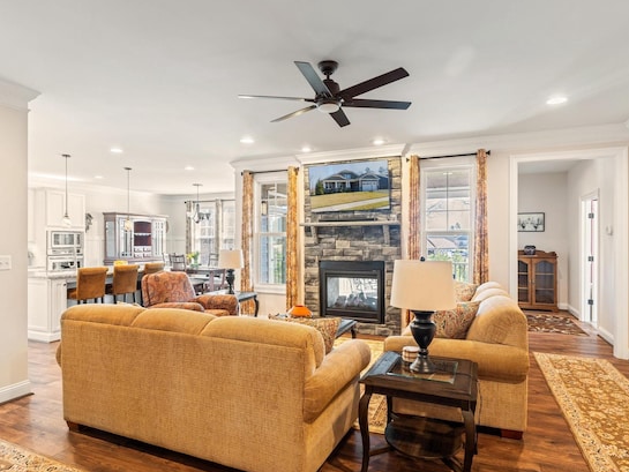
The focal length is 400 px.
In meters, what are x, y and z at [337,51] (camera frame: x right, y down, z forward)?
(0.16, -1.30, 2.82)

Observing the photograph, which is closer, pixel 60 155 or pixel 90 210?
pixel 60 155

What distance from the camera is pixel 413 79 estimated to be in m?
3.30

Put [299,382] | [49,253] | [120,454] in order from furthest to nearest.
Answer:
[49,253]
[120,454]
[299,382]

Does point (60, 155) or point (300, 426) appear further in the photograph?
point (60, 155)

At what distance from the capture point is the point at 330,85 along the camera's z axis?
9.76ft

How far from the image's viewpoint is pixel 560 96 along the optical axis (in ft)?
12.1

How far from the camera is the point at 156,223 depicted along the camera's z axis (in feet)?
35.2

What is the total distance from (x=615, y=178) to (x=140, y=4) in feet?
17.0

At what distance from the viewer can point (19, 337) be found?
3496 mm

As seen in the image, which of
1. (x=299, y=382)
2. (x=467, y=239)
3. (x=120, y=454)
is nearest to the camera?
(x=299, y=382)

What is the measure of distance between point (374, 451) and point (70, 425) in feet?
6.99

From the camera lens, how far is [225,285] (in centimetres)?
835

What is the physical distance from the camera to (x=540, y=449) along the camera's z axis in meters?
2.56

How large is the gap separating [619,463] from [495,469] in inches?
30.2

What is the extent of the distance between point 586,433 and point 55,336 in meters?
5.99

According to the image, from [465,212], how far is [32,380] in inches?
213

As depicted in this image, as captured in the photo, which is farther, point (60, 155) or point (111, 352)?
point (60, 155)

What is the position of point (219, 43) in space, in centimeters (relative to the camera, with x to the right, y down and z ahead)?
(-64, -130, 270)

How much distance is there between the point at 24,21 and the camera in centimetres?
243

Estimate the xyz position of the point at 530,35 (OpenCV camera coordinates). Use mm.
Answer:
(1392, -1295, 2596)

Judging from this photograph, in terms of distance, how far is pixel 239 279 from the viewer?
6749mm

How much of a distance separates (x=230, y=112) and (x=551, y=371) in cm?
423
